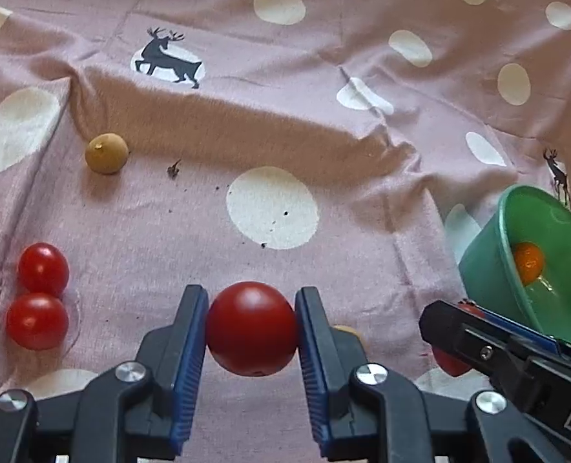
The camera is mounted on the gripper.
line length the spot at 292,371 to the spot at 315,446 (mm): 44
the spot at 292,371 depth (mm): 209
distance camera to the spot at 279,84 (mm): 363
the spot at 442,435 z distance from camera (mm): 68
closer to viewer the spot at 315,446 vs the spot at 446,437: spot at 446,437
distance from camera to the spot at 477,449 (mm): 61
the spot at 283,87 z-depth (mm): 363
